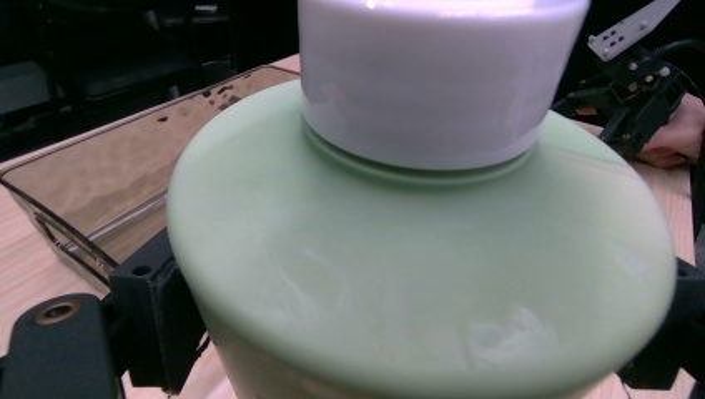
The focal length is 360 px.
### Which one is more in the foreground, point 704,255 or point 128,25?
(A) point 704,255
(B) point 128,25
(A)

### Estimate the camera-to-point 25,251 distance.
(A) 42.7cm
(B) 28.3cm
(B)

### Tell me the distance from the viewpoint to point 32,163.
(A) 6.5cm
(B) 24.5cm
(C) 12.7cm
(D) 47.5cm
(B)

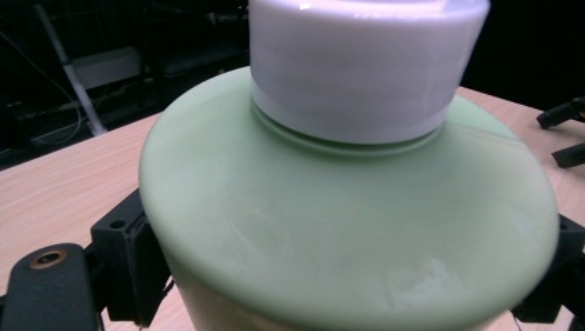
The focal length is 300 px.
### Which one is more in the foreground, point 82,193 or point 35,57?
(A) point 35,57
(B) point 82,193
(B)

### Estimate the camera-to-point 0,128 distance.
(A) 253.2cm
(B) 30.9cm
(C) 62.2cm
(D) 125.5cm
(D)

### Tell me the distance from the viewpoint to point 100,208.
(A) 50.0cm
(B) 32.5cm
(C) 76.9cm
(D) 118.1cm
(B)

